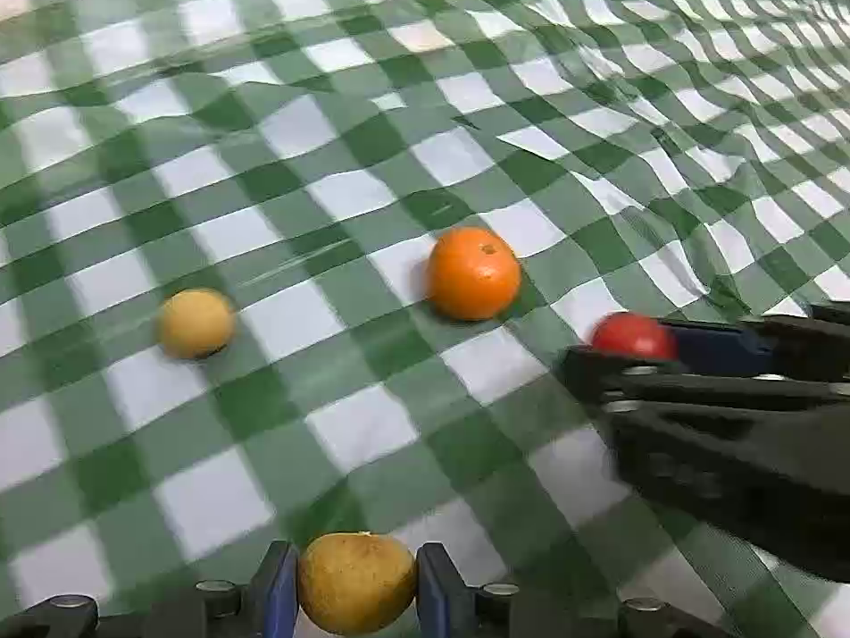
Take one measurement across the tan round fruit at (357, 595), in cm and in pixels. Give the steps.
Actual size ~ 2.2 cm
Endpoints: (357, 533), (357, 633)
Size in pixels = 633 - 533 = 100 px
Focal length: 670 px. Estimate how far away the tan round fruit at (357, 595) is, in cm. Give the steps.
Depth = focal length * actual size / size in pixels = 670 * 2.2 / 100 = 14.7 cm
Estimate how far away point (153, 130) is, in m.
0.33
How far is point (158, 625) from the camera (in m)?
0.09
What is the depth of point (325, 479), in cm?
22.9
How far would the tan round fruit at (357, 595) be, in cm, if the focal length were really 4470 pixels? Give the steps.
Depth = focal length * actual size / size in pixels = 4470 * 2.2 / 100 = 98.3 cm
